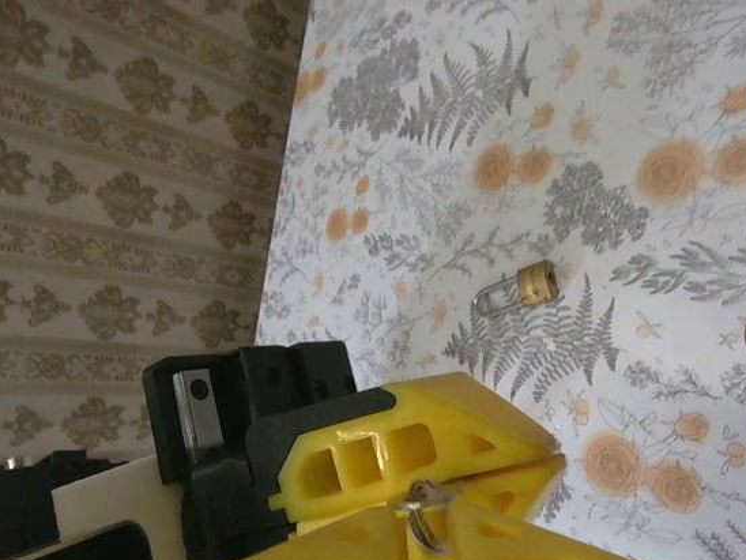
Prompt: If this image were projected onto a see-through screen, is the brass padlock seen at column 524, row 286 on the left or right for viewers on the projector's side?
Response: Right.

Prompt: Would a gripper nudging the brass padlock seen at column 524, row 286 straight to the image's closest side edge push it left or right?
Response: Right.

